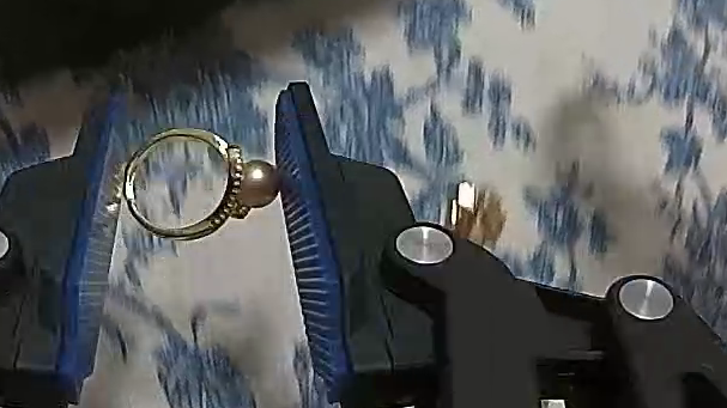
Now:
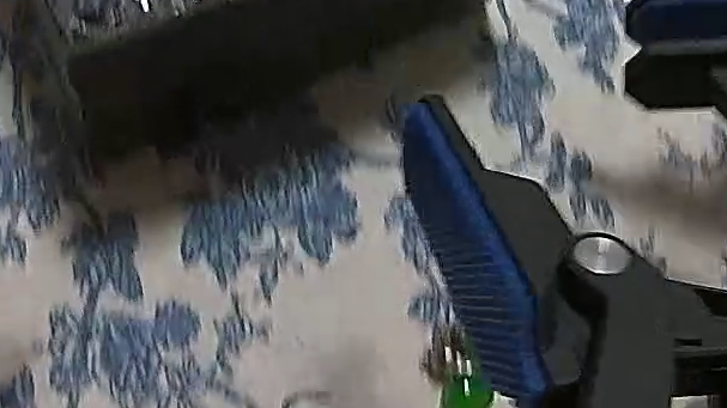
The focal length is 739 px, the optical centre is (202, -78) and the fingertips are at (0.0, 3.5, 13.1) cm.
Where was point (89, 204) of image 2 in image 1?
[4, 121]
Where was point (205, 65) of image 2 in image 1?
out of view
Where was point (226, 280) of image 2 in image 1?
[135, 192]
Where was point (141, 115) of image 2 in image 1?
[58, 43]
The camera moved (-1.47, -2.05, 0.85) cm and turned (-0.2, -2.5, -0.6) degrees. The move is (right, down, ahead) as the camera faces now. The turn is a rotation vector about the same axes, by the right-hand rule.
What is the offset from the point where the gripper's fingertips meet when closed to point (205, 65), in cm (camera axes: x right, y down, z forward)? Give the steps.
In image 1: out of view, so can't triangulate
Depth by eye ~ 15.8 cm
Right of the camera = (x - centre x) * depth / focal length = (205 - 202) * 15.8 / 739 = 0.1 cm
Down from the camera = (y - centre y) * depth / focal length = (65 - (-78)) * 15.8 / 739 = 3.1 cm
Offset = (right, down, depth) - fingertips = (0.1, 3.1, 15.8) - (0.0, 3.5, 13.1) = (0.1, -0.4, 2.7) cm
If I closed now, would that point be between the fingertips? no
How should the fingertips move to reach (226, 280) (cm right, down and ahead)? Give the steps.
In image 1: (135, 192)
Lens distortion: too large to triangulate
Depth by eye ~ 15.7 cm
Right of the camera ~ 0.6 cm
Down from the camera ~ 8.3 cm
Offset = (right, down, depth) - fingertips = (0.6, 8.3, 15.7) - (0.0, 3.5, 13.1) = (0.6, 4.8, 2.6) cm
If I closed now, would that point be between the fingertips? no
